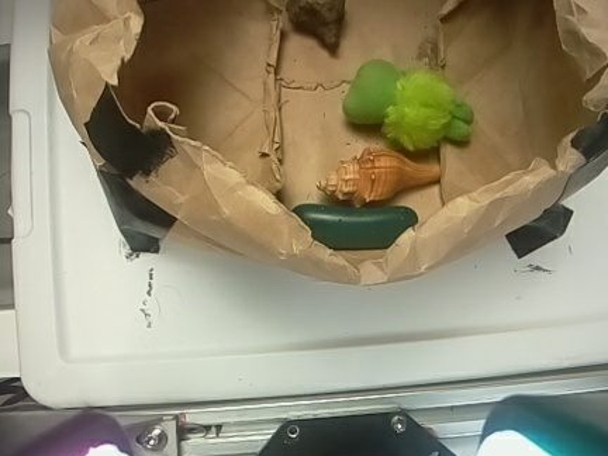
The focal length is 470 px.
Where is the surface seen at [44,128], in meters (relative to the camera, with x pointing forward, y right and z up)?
(0.297, -0.168, 0.065)

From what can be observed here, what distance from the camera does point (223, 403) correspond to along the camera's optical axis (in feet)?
0.886

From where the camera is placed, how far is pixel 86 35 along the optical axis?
18.9 centimetres

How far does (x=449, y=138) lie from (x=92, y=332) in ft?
0.823

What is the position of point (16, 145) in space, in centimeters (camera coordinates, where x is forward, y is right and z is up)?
(29.5, -18.7, 5.5)

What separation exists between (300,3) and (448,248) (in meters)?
0.190

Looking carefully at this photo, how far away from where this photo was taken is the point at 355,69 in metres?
0.309

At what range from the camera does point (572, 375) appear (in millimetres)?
271

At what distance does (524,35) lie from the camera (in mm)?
300

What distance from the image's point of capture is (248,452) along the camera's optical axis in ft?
0.869

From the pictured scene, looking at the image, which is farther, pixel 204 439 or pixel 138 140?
pixel 204 439

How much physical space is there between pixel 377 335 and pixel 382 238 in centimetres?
5.9

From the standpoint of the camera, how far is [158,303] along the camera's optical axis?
0.280 meters

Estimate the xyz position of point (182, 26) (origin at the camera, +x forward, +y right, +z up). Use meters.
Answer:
(0.306, -0.078, 0.131)

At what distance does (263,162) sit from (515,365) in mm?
195

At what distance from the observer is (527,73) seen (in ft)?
0.985

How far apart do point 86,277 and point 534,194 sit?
0.824 ft

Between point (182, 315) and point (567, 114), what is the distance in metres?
0.262

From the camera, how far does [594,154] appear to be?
17.0 centimetres

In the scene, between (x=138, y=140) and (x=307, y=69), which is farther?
(x=307, y=69)
